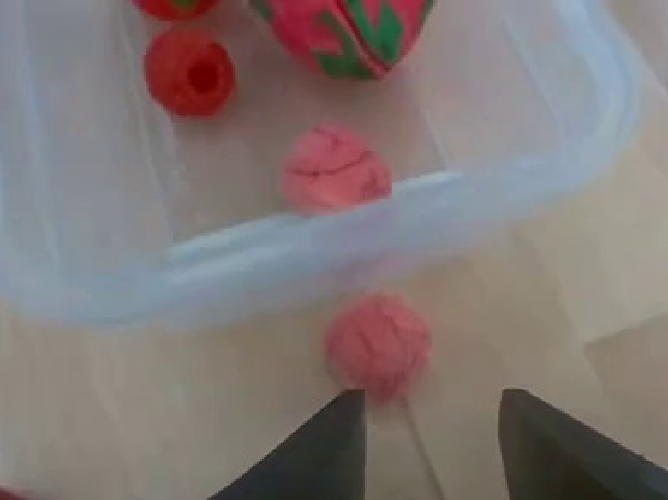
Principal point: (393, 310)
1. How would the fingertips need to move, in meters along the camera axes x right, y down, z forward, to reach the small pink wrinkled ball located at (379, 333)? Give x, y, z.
-0.012, -0.014, 0.012
